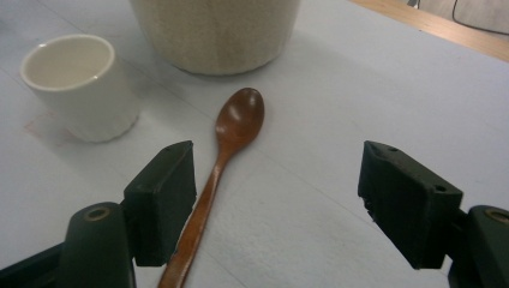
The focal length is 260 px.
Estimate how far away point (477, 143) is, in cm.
25.3
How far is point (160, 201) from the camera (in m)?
0.069
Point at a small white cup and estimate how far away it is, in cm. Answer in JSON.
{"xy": [81, 84], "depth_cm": 17.9}
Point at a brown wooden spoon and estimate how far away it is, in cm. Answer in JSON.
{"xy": [225, 149], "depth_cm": 22.5}
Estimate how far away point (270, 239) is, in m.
0.194
